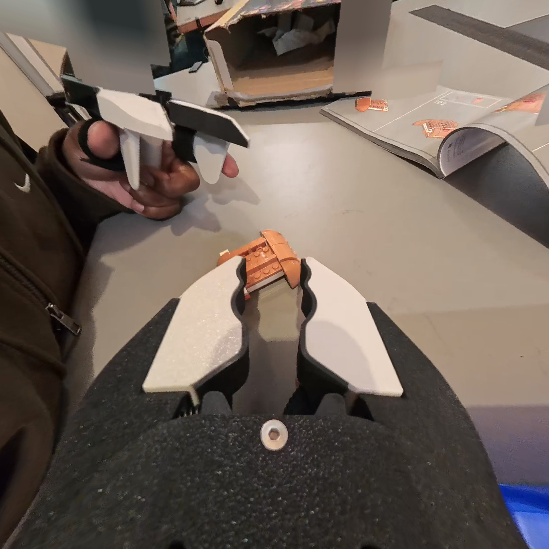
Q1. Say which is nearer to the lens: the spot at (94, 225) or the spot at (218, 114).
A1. spot at (218, 114)

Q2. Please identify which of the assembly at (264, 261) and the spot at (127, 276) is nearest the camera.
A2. assembly at (264, 261)

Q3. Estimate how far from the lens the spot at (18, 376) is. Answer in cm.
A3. 15.0

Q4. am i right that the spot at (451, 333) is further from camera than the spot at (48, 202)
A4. no

